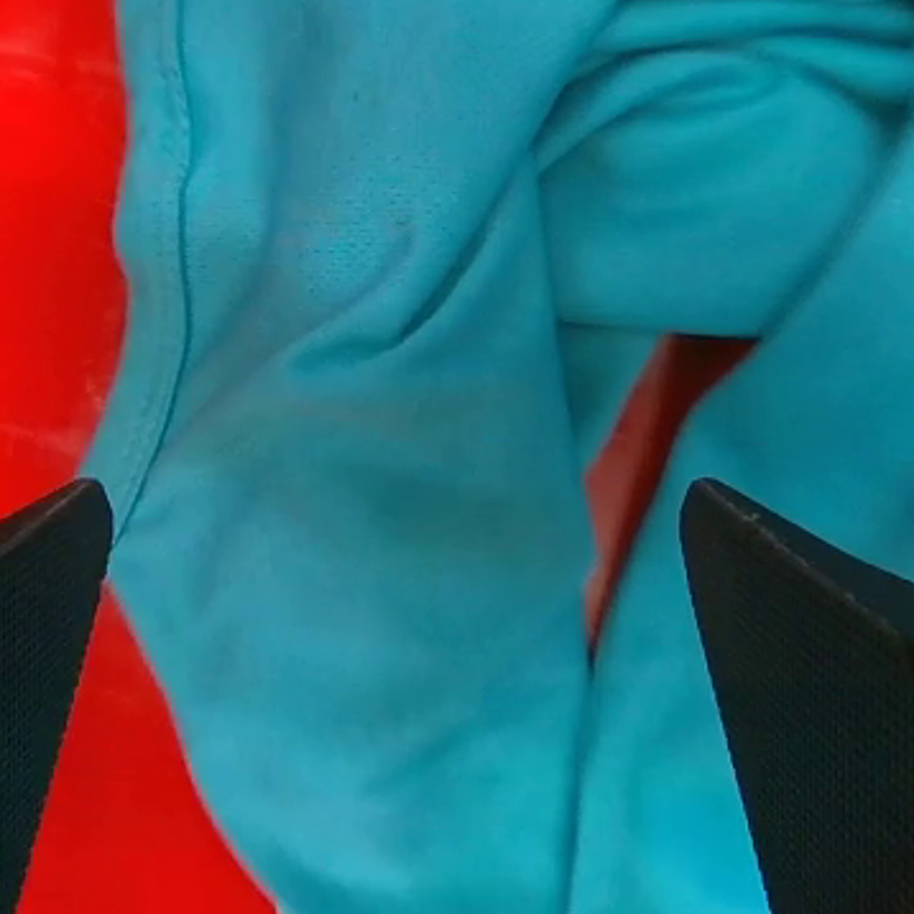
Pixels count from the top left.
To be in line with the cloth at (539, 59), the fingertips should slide 22 mm to the right.
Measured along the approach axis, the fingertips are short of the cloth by 52 mm.
